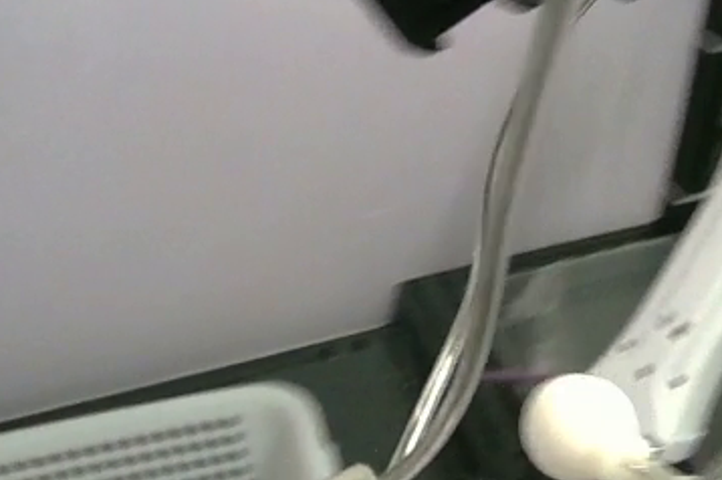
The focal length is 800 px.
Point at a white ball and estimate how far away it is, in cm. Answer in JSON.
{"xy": [581, 428], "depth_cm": 43.0}
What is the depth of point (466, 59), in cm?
64.0
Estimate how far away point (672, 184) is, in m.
0.798
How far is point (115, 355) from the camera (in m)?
0.691
